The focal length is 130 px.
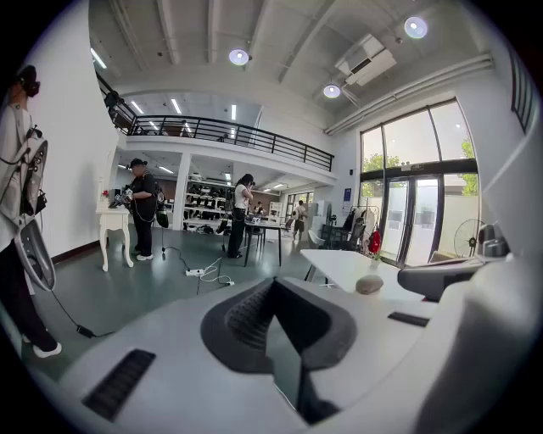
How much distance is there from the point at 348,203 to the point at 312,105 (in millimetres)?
4273

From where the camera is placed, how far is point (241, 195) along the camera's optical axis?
2175 millimetres

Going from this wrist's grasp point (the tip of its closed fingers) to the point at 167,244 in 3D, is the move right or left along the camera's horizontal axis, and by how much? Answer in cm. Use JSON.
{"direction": "left", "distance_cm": 216.5}

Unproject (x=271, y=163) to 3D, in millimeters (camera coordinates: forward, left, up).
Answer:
(3730, 2, 1604)

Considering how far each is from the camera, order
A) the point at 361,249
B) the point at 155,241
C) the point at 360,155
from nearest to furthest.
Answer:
the point at 155,241
the point at 361,249
the point at 360,155

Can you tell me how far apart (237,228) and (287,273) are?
1130 millimetres

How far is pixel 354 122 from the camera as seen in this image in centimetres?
347.2

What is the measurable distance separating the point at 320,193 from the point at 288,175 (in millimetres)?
1643

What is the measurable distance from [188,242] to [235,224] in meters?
1.376

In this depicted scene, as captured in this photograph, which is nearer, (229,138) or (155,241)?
(155,241)

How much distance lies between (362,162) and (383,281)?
15.383 ft

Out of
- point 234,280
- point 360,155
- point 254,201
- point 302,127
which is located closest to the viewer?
point 234,280

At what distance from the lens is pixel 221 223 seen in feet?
6.962

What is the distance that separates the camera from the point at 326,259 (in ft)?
2.670

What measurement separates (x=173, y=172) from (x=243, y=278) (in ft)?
18.762

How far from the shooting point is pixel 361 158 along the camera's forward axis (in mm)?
3704

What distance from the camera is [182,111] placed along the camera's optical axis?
430.8 centimetres

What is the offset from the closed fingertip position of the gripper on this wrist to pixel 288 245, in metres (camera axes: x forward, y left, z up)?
(3.699, -0.480, -0.856)

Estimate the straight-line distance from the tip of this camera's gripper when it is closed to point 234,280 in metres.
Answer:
1.728

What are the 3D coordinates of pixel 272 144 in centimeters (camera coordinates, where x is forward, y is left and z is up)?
(392.2, -2.6, 236.7)

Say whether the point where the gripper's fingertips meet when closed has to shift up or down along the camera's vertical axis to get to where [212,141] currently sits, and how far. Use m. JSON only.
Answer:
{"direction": "up", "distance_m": 2.131}

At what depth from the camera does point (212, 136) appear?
3.283 metres

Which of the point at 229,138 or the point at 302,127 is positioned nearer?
the point at 229,138

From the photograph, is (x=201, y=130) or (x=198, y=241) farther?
(x=201, y=130)

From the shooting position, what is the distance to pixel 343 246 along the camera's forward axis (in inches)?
121.33

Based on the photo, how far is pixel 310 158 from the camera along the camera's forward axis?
178.47 inches

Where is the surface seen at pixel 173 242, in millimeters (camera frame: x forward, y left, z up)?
(2381, 2169, -584)
